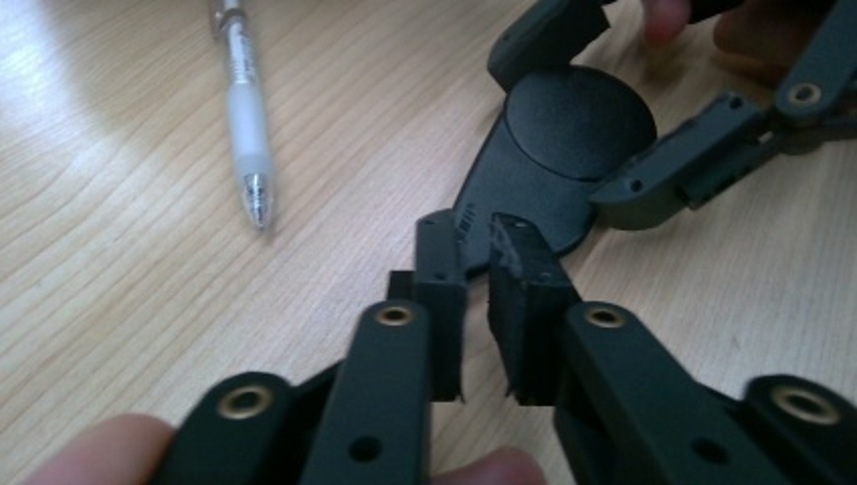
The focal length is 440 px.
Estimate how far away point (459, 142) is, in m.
0.149
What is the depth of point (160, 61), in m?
0.162
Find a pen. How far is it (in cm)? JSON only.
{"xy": [245, 106], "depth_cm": 13.9}
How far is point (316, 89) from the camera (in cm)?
15.8
